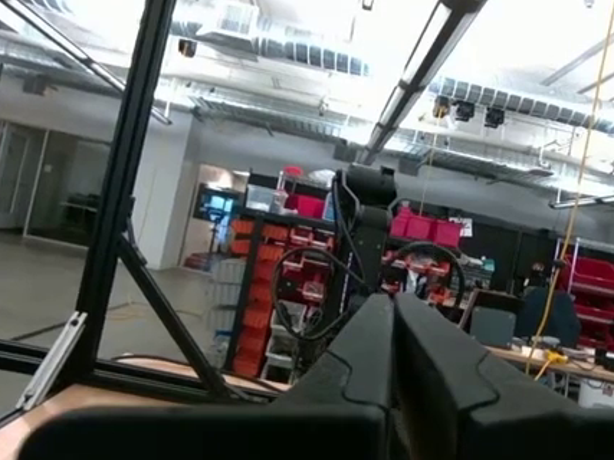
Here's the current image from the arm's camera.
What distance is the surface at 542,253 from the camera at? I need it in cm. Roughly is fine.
477cm.
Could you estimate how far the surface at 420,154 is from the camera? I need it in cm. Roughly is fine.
510cm.
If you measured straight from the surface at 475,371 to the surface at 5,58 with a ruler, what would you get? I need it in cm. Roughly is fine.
630cm.
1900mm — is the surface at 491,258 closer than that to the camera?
No.
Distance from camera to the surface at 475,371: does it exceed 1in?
Yes.
